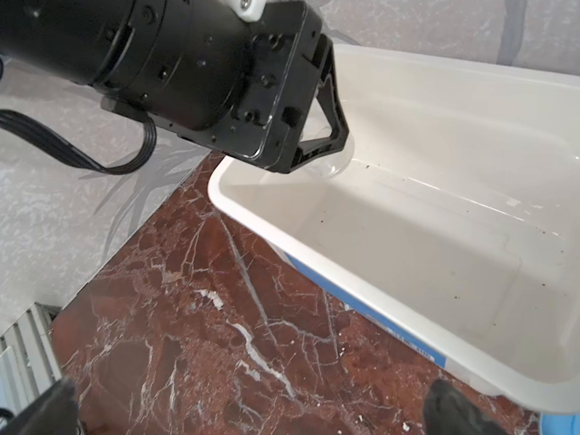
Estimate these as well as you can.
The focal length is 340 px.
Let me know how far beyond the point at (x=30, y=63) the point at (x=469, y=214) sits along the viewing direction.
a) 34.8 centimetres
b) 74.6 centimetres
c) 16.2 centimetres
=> a)
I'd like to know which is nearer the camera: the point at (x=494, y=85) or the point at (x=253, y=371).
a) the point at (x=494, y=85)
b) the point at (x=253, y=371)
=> a)
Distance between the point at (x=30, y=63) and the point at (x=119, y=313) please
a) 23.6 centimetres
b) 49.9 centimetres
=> b)
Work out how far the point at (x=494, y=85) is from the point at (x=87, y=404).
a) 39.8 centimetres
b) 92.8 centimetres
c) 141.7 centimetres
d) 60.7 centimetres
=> d)
